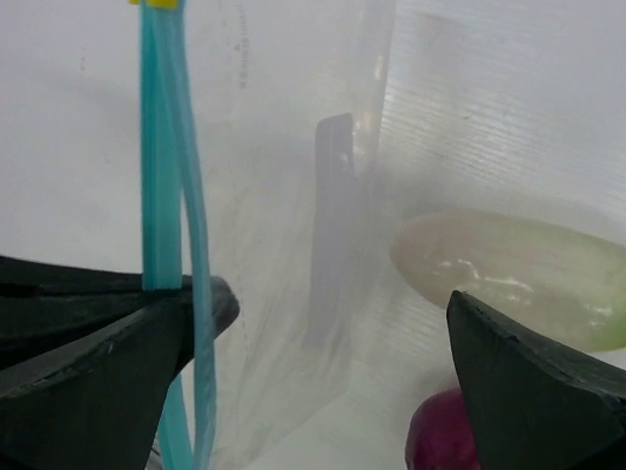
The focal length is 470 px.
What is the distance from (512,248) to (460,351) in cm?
9.7

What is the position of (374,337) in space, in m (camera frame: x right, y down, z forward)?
(0.041, 0.068, 0.305)

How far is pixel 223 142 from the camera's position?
0.35 m

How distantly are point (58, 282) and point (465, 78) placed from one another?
0.751 ft

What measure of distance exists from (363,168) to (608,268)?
0.15 meters

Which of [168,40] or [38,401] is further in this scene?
[168,40]

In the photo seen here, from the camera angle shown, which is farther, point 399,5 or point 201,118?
point 201,118

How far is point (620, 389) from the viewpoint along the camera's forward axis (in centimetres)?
7.3

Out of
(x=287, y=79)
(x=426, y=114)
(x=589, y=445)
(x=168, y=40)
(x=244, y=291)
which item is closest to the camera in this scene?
(x=589, y=445)

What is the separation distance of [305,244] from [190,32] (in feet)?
0.60

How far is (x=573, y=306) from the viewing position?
0.20m

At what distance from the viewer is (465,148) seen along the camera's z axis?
266mm

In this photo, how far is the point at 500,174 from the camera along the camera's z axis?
25.8 cm

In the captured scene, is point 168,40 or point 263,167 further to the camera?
point 263,167

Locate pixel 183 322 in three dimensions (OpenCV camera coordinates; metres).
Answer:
(-0.043, 0.029, 0.157)

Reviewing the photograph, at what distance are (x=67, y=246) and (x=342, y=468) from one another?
326 millimetres

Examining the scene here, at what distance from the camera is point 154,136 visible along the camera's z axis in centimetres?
13.3

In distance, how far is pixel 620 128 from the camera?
0.748 feet

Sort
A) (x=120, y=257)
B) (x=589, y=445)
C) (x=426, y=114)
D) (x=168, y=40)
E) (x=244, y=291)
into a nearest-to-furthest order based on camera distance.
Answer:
(x=589, y=445), (x=168, y=40), (x=426, y=114), (x=244, y=291), (x=120, y=257)

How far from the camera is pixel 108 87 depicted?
15.86 inches

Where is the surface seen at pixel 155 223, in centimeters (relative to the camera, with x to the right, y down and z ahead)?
(-4.8, -0.3, 14.5)

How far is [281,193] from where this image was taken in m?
0.33

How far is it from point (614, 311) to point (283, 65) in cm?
24.6
